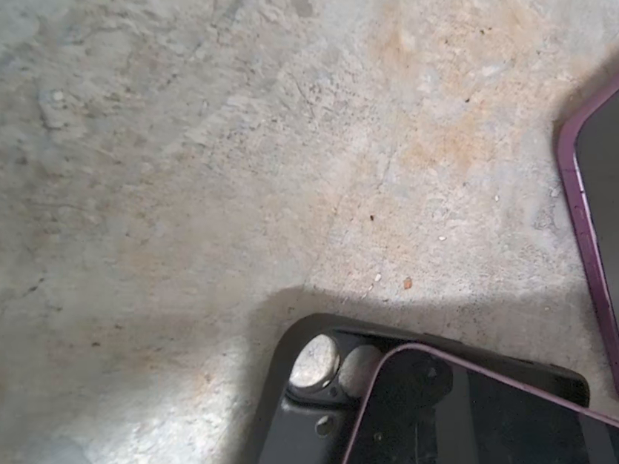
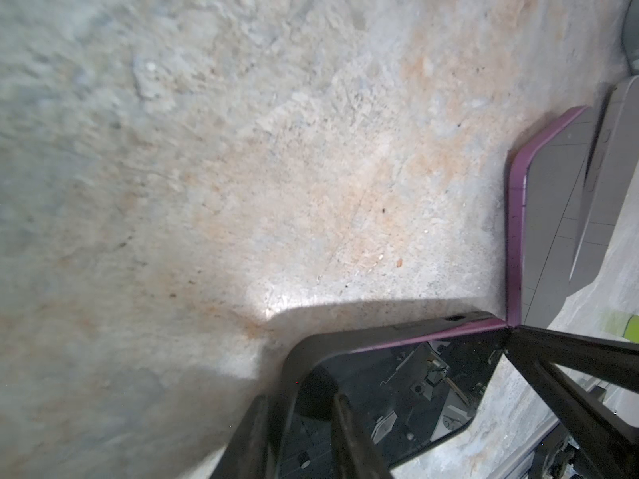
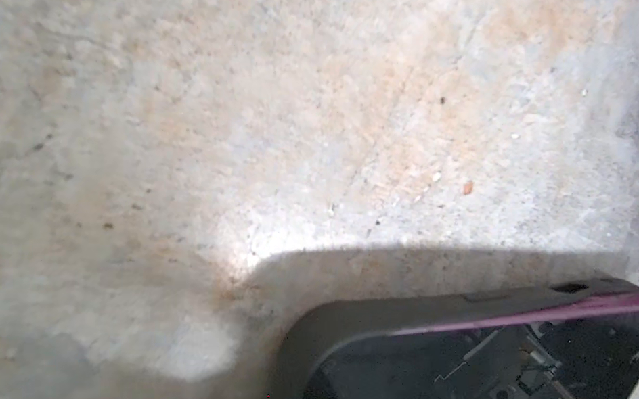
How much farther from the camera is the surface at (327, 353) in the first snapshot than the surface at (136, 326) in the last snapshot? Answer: 5.9 cm
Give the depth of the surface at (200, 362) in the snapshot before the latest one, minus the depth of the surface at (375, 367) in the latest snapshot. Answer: -2.7 cm
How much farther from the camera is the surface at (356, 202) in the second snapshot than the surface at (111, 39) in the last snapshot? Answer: 2.9 cm
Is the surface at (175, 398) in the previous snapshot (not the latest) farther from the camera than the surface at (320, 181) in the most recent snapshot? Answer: no
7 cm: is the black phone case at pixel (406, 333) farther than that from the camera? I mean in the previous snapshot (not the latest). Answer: yes
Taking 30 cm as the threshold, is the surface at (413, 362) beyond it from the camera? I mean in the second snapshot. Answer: no
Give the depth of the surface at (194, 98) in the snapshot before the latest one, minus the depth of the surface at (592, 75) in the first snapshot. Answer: -12.4 cm
